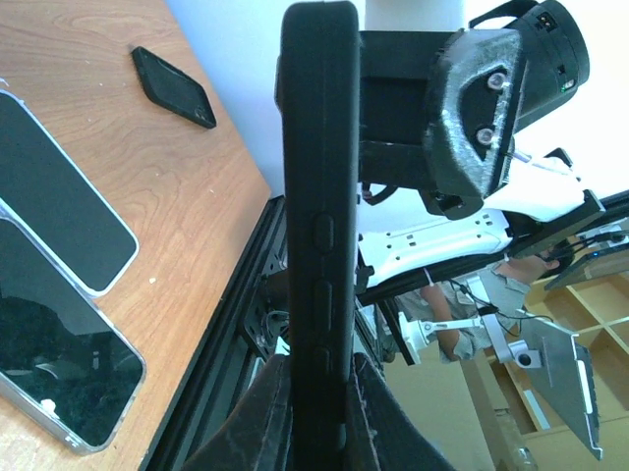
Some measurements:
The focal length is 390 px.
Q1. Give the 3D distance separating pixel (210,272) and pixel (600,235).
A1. 0.733 m

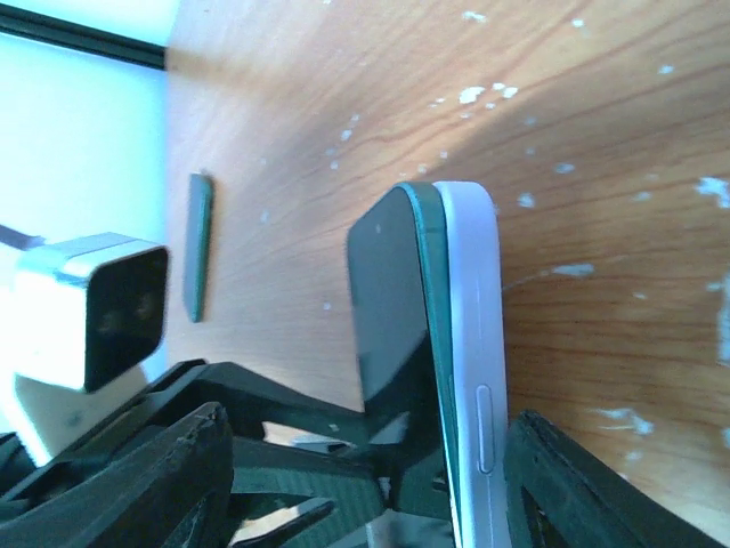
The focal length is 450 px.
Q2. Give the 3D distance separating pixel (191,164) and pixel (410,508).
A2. 0.494 m

